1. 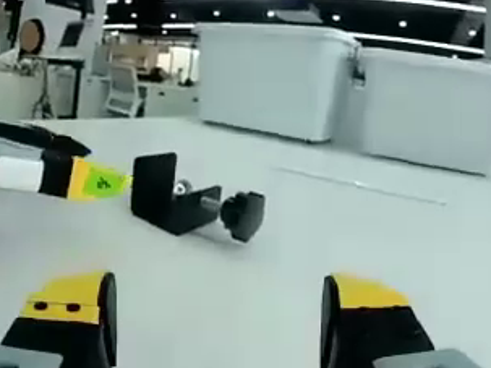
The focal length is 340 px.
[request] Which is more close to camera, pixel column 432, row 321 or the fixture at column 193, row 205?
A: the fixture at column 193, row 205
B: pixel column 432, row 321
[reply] B: pixel column 432, row 321
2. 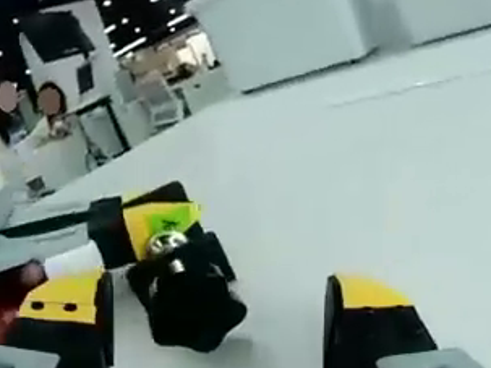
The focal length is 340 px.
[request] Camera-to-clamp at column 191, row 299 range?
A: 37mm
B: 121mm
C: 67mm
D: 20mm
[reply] B: 121mm
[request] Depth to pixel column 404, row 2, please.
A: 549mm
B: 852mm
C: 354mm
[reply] A: 549mm
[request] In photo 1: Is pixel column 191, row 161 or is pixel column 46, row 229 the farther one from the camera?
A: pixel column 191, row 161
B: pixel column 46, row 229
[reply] A: pixel column 191, row 161
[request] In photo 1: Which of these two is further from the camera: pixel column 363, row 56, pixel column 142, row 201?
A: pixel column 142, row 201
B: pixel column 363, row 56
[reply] B: pixel column 363, row 56
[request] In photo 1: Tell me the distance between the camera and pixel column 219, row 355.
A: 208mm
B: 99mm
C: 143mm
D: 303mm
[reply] C: 143mm
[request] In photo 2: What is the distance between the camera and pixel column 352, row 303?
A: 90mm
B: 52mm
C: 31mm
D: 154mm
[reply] A: 90mm
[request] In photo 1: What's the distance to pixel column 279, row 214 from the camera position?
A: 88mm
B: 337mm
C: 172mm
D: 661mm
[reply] B: 337mm
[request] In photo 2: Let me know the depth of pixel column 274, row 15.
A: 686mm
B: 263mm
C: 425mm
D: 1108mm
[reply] A: 686mm
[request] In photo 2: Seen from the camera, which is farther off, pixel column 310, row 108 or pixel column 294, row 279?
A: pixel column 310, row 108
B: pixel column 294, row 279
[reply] A: pixel column 310, row 108
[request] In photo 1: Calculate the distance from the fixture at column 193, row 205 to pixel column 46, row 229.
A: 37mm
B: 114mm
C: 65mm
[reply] B: 114mm
